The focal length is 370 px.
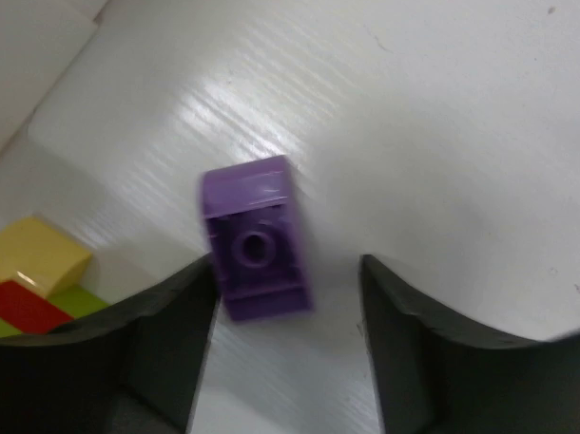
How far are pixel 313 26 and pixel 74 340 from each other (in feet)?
0.422

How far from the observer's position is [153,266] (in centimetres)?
15.9

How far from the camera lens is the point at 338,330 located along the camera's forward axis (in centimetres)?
15.5

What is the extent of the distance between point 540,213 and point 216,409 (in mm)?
158

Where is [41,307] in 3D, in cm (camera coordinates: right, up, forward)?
(-9.3, -3.4, 14.2)

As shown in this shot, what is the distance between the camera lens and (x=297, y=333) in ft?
0.514

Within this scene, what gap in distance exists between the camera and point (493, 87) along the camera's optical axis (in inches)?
5.37

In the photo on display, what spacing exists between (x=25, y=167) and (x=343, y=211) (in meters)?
0.134

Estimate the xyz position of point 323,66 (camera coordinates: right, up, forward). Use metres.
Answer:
(0.013, 0.058, 0.141)

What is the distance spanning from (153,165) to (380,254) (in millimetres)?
99

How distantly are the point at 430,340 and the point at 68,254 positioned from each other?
146 millimetres

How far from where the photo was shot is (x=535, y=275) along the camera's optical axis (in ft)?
0.472

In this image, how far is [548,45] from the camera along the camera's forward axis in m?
0.132

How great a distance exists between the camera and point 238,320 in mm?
137

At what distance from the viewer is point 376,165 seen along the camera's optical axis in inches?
5.69

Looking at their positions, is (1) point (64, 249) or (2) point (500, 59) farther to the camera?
(1) point (64, 249)

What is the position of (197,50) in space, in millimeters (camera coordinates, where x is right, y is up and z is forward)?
(-36, 65, 145)

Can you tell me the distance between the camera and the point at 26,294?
0.142 meters

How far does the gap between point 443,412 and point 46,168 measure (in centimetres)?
16.8
